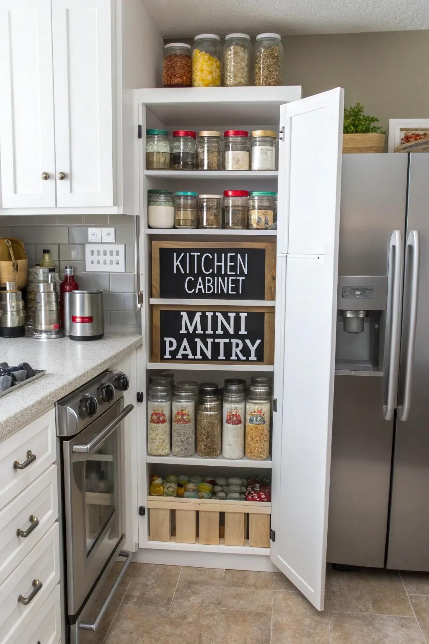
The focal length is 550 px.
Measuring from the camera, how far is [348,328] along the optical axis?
220cm

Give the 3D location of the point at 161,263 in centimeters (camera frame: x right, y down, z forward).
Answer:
(-23, -26, 240)

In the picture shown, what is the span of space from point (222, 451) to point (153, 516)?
1.41 ft

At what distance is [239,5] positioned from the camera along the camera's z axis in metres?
2.26

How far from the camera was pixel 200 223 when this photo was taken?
2379 mm

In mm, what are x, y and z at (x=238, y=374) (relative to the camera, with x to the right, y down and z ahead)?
(123, 266, 2795)

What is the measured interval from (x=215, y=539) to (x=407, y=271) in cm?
141

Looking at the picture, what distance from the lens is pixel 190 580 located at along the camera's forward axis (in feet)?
7.74

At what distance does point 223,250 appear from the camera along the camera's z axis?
2.36m

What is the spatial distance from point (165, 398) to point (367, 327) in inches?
36.6

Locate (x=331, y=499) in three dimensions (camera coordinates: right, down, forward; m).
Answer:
(0.50, 0.75, 2.32)

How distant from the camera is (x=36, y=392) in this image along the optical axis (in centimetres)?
151

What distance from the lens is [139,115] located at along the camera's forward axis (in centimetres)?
229

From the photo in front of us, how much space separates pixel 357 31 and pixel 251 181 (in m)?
0.86

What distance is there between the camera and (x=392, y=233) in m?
2.15

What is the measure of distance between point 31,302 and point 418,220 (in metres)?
1.71

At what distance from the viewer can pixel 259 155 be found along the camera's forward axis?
2285mm

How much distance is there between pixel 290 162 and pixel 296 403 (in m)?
0.94
